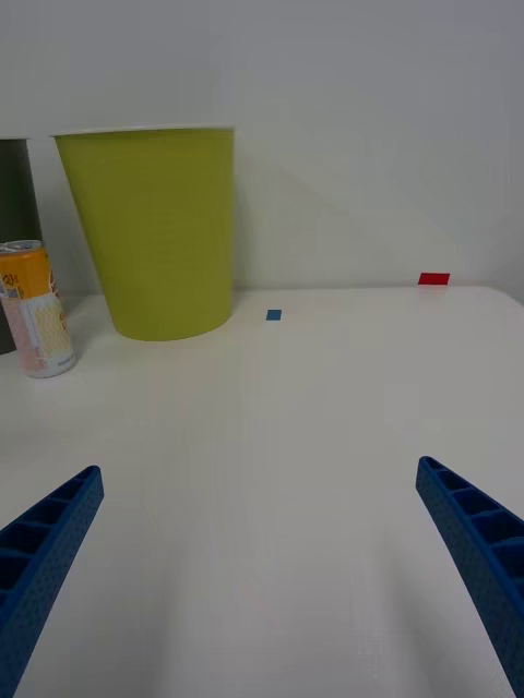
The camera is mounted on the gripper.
- How far back from the lens is the light green bin at 152,228? Answer in centimetres.
- 44.3 cm
- How far back from the lens is the spot at pixel 180,519? Answer in centimetres.
- 27.2 cm
- How far back from the lens is the spot at pixel 266,361? Answer in centimetres.
- 45.5 cm
- How far back from the lens is the spot at pixel 250,471? Answer in centimetres.
- 30.9 cm
- How far back from the lens is the spot at pixel 403,516? Answer in centimetres.
- 26.8 cm
